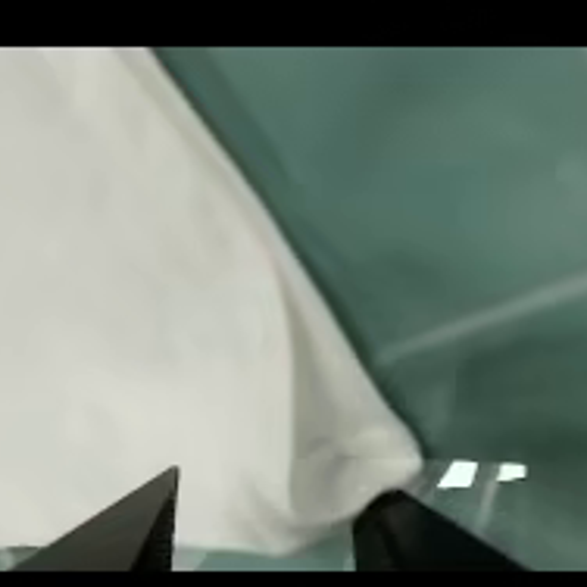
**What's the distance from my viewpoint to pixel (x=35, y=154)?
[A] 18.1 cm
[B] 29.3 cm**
A

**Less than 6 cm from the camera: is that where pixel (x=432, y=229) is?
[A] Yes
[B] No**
B

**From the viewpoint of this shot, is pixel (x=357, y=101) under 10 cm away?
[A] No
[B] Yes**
A

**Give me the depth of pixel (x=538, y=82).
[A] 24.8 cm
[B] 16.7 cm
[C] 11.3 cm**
C

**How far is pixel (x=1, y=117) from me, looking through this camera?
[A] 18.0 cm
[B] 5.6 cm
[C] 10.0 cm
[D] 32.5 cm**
A

